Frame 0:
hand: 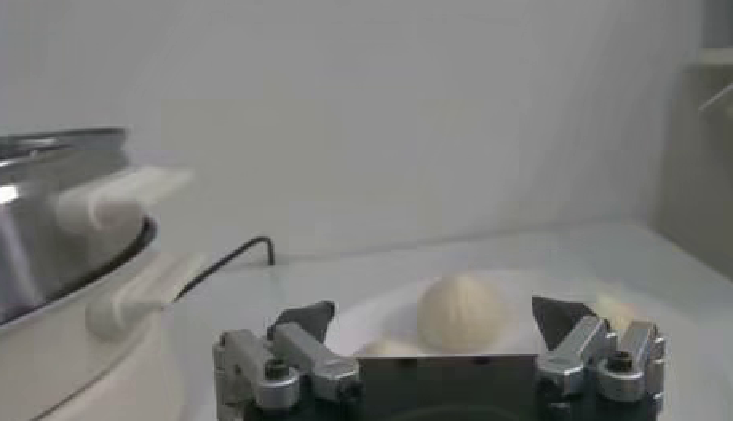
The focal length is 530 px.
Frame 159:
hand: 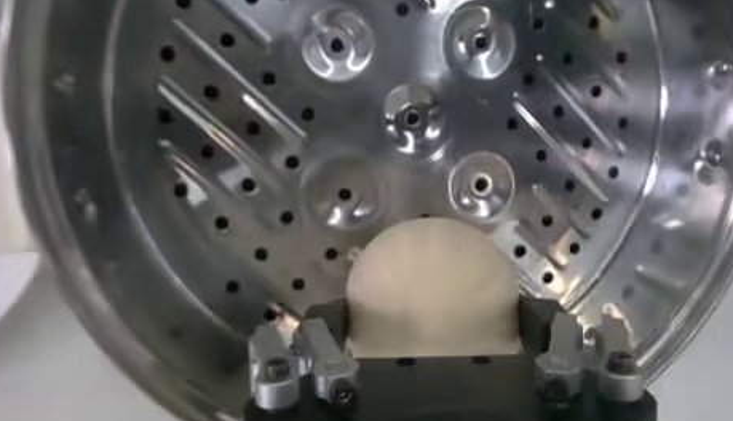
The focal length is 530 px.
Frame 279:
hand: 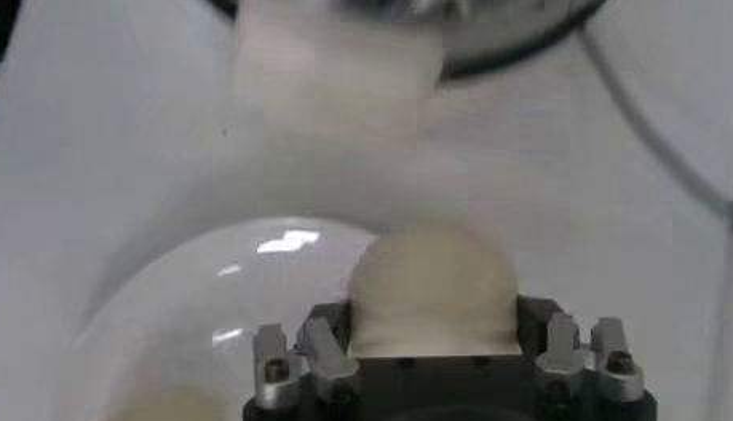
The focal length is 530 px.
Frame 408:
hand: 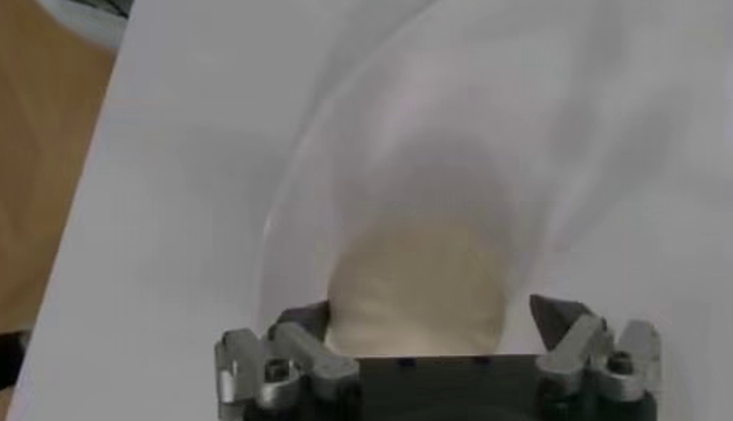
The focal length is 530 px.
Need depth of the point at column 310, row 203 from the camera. 24.2 cm.
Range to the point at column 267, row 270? 24.3 cm.
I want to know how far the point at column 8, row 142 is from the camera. 114.1 cm.
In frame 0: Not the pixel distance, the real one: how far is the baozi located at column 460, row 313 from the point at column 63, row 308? 28.4 cm.
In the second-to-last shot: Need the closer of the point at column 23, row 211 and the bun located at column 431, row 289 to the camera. The bun located at column 431, row 289.
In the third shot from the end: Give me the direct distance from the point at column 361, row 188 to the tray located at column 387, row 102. 4.4 cm.
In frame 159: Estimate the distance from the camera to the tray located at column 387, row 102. 25.6 cm.
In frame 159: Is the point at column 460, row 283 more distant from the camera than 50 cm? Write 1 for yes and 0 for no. 0
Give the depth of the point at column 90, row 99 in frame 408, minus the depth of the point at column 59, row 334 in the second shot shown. 68.0 cm.
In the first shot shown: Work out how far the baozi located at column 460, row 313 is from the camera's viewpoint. 44.2 cm.
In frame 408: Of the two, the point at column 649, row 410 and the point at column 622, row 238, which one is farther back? The point at column 622, row 238.
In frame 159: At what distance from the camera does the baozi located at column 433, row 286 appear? 21.5 cm.
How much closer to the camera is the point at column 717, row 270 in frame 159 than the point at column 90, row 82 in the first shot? 44.2 cm.
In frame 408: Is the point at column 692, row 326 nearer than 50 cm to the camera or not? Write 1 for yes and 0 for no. 1
